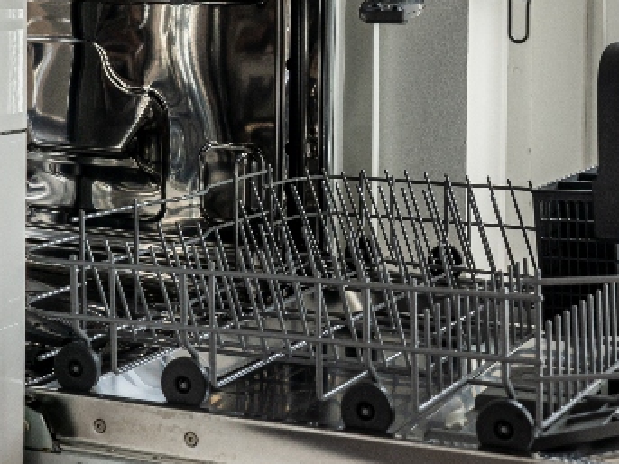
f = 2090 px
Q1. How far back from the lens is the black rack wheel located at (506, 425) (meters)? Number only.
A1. 1.43

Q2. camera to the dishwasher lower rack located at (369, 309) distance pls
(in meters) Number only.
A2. 1.53

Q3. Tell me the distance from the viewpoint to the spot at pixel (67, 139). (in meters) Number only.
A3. 1.93

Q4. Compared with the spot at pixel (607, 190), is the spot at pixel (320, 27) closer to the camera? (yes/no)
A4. no

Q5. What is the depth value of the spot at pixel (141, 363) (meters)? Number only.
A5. 1.62

